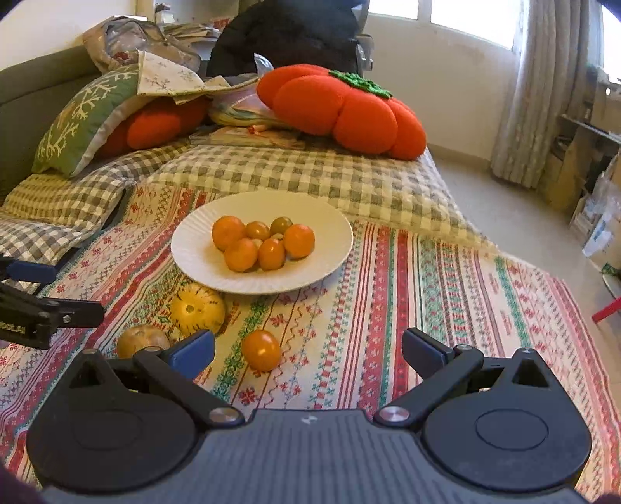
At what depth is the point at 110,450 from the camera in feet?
0.114

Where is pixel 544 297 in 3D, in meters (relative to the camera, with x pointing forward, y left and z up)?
(0.315, -0.345, -0.050)

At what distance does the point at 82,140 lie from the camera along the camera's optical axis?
38.6cm

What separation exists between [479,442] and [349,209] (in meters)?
0.380

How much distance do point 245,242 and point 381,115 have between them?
1.098 feet

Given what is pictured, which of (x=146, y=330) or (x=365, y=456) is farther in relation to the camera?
(x=146, y=330)

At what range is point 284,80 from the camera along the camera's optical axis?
0.471 metres

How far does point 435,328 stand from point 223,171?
14.75 inches

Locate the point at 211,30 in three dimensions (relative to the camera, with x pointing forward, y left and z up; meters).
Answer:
(1.006, 0.473, 1.140)

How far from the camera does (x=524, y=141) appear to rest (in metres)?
1.485

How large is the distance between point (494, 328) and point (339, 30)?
3.968 feet

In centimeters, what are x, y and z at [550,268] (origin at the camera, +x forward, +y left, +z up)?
(99.6, -113.4, -2.2)

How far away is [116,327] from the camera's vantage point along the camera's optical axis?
10.15 inches

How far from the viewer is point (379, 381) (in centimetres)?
23.6

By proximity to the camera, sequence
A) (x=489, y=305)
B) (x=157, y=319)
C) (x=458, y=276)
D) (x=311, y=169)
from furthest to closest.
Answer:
1. (x=311, y=169)
2. (x=458, y=276)
3. (x=489, y=305)
4. (x=157, y=319)

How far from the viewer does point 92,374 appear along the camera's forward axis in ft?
0.211

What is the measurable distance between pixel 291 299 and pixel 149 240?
0.242 meters

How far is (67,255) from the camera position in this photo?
338 millimetres

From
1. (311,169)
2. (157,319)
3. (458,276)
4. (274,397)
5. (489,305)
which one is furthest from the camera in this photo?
(311,169)

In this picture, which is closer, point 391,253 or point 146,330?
point 146,330

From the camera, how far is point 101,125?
40.8cm

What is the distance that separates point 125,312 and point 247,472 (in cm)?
30.8
